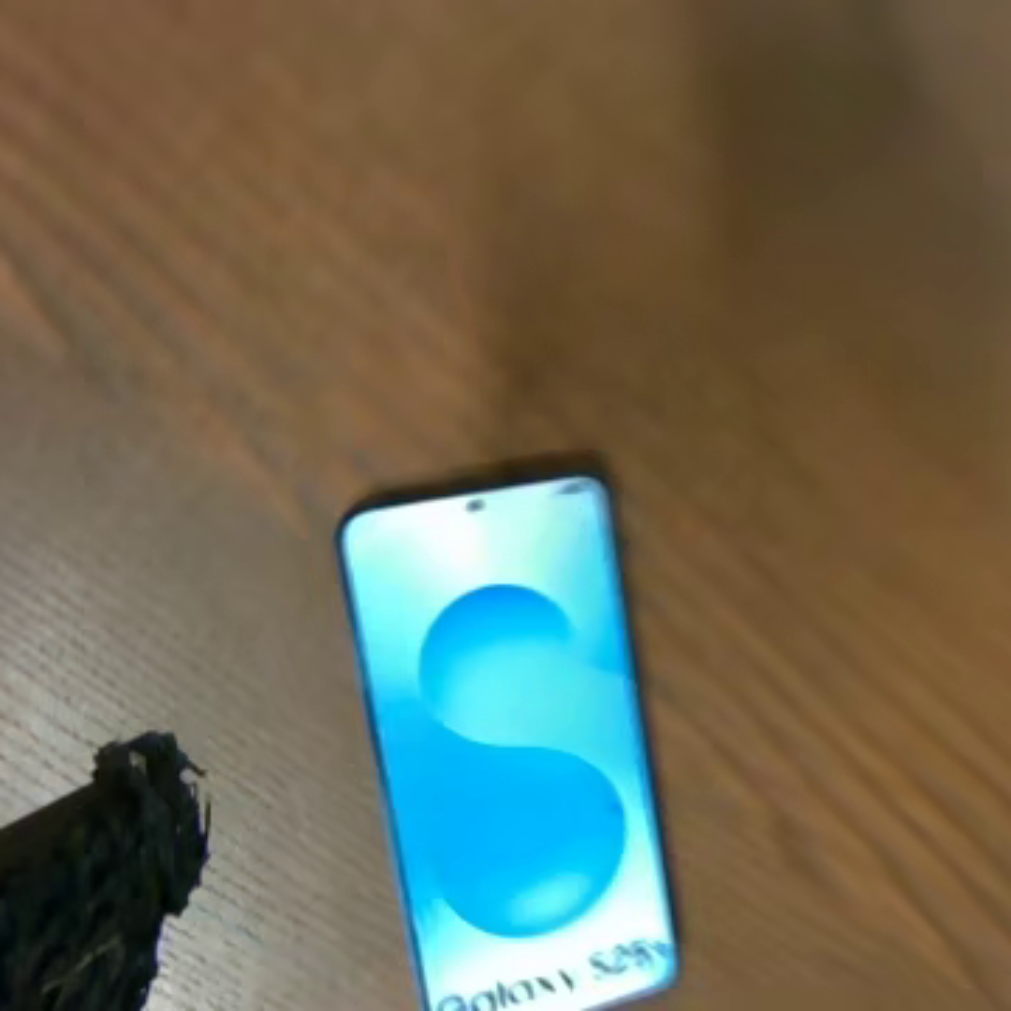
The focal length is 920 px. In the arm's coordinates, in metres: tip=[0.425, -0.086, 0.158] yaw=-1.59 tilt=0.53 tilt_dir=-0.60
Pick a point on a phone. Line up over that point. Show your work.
Phone: pixel (484, 579)
Spot straight below the gripper: (443, 615)
Offset right in the picture ≈ 0.011 m
Offset up in the picture ≈ 0.009 m
Picture right, in the arm's axes = (cos(yaw), sin(yaw)) = (cos(-1.59), sin(-1.59)) = (-0.019, -1.000)
Picture up, in the arm's axes = (-sin(yaw), cos(yaw)) = (1.000, -0.019)
Move = offset right × picture right + offset up × picture up = 0.011 × (-0.019, -1.000) + 0.009 × (1.000, -0.019) = (0.009, -0.011) m
Target = tip + move = (0.425, -0.086) + (0.009, -0.011) = (0.434, -0.097) m
Distance to move = √(0.009² + (-0.011)²) = 0.014 m
Lined up before the move (within 0.02 m)? 0.014 < 0.02, so yes
